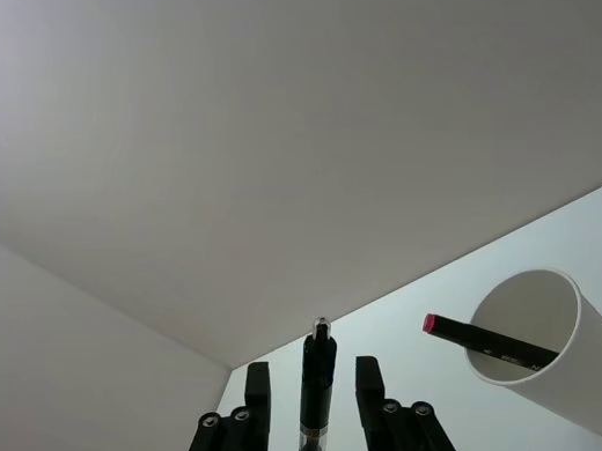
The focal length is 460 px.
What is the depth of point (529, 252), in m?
0.492
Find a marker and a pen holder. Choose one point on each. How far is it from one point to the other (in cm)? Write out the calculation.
Marker: at (470, 337), depth ≈ 32.2 cm
Pen holder: at (599, 385), depth ≈ 28.1 cm
Gap across the image ≈ 6.9 cm
Depth gap = 32.2 − 28.1 = 4.1 cm
Total distance = √(gap across the image² + depth gap²) = √(6.9² + 4.1²) = 8.0 cm
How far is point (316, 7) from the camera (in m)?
0.400
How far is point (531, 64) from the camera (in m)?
0.388
